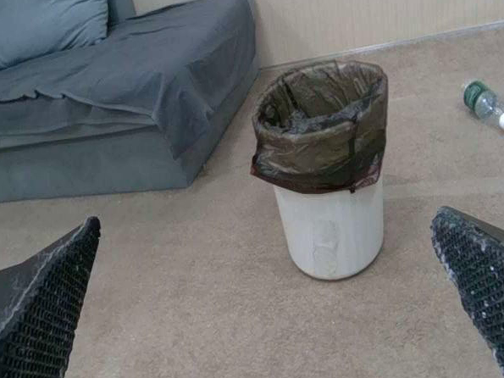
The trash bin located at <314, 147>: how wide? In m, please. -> Close to 0.217 metres.
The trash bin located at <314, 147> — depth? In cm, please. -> The depth is 65.6 centimetres.
